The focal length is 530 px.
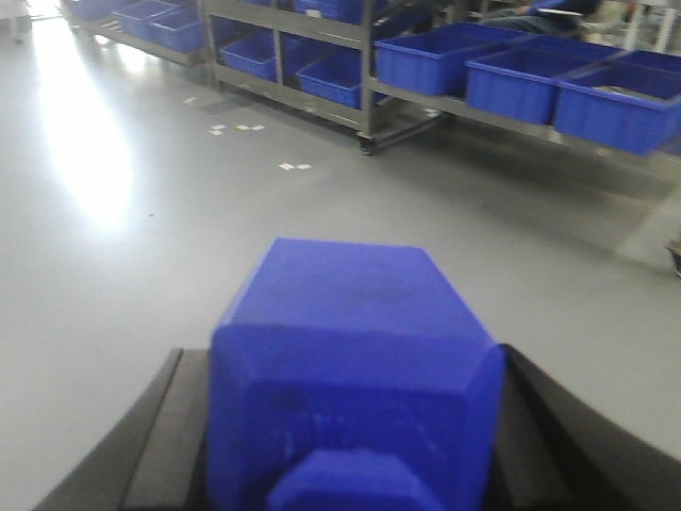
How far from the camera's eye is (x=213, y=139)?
8.885 feet

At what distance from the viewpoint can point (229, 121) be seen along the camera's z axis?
2915 mm

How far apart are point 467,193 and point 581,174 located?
21.81 inches

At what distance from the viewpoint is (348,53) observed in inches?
109.02

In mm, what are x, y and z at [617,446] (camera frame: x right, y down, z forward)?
(42, 32, 81)

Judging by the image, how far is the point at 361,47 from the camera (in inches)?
91.60

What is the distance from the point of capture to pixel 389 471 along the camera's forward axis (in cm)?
7.2

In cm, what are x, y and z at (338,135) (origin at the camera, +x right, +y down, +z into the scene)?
(-0.5, -52.5, 273.3)

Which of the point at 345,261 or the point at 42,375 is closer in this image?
the point at 345,261

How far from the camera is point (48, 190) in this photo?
7.443 feet

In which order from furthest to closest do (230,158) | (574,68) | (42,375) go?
(230,158)
(574,68)
(42,375)

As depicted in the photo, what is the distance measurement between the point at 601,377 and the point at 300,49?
2.194 meters

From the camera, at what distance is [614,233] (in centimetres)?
195.7

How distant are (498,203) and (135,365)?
147.3 centimetres

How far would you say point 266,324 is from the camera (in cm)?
8.6

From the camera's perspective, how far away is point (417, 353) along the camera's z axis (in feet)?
0.267

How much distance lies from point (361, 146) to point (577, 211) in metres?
0.996

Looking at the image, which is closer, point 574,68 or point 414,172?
point 574,68

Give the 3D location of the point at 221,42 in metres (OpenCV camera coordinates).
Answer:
(-0.692, -1.143, 3.113)

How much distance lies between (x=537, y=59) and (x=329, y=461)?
2.366m

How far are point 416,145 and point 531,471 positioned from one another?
2.617 metres

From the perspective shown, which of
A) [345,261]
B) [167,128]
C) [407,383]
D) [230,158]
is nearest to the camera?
[407,383]

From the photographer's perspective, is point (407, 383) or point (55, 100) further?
point (55, 100)
